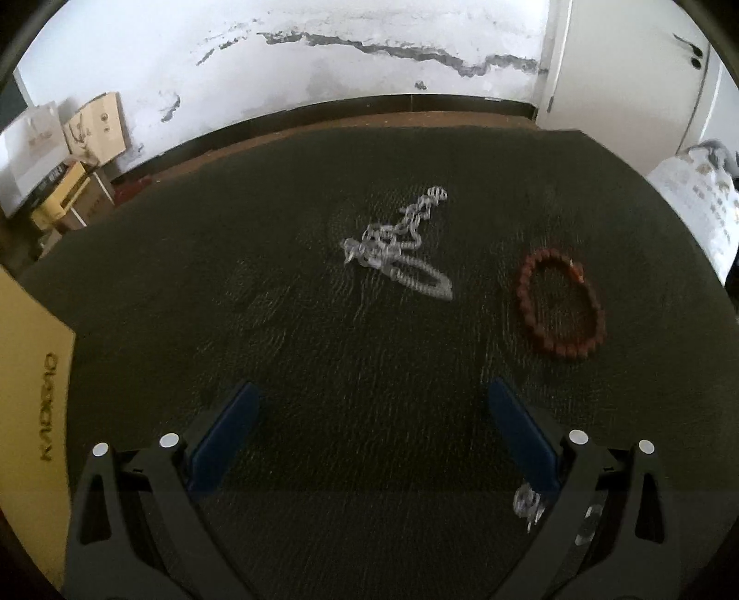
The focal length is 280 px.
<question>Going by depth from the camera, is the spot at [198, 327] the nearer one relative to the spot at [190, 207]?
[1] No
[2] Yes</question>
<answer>2</answer>
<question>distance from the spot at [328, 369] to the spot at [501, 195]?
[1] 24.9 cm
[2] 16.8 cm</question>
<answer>2</answer>
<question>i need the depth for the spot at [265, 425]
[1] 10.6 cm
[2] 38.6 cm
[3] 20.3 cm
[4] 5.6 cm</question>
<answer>1</answer>
